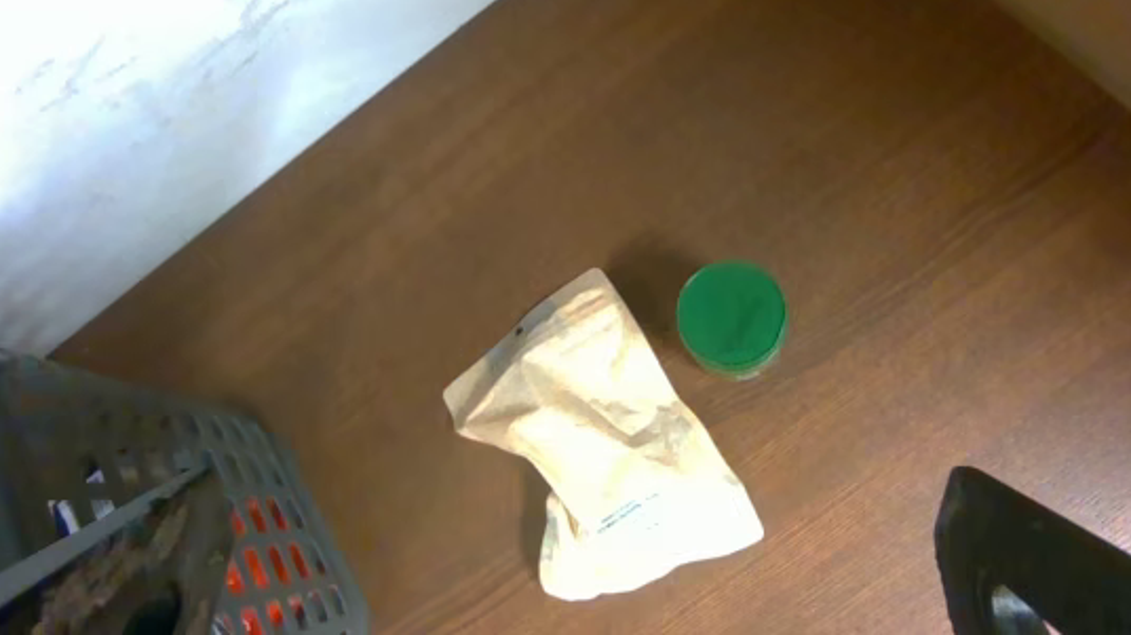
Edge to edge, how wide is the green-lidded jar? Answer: 6.4 cm
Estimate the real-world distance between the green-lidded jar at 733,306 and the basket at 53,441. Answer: 35.9 cm
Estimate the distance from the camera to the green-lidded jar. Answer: 41.6 cm
